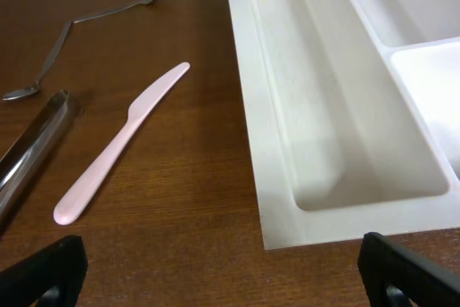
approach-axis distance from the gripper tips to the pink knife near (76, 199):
10.8 cm
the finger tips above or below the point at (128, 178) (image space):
below
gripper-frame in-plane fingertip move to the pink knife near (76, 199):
11.2 cm to the left and 5.9 cm down
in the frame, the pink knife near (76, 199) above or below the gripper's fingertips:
above
